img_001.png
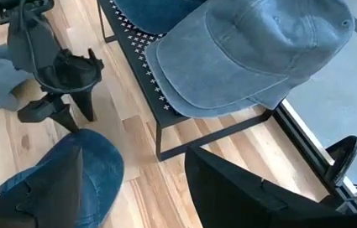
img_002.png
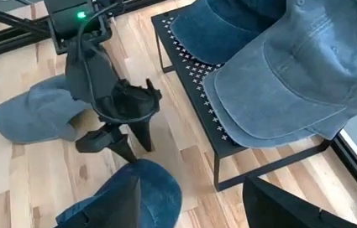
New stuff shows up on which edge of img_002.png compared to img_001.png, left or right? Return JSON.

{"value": "left"}

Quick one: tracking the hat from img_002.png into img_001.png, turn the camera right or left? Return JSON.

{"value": "left"}

